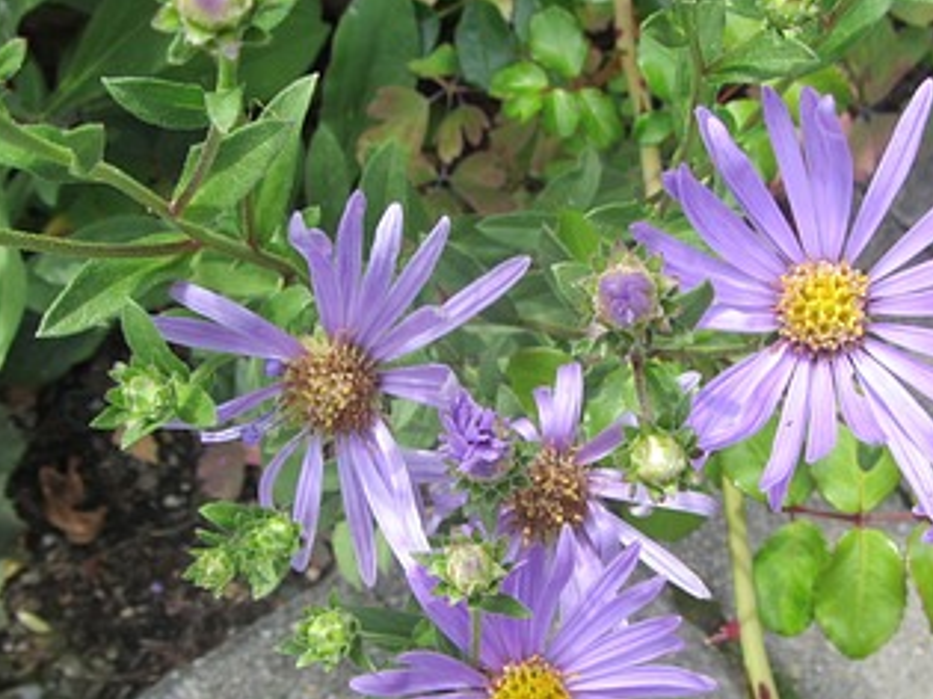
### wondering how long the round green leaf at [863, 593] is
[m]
0.021

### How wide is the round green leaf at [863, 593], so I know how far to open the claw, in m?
0.015

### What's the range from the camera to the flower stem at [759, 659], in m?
0.432

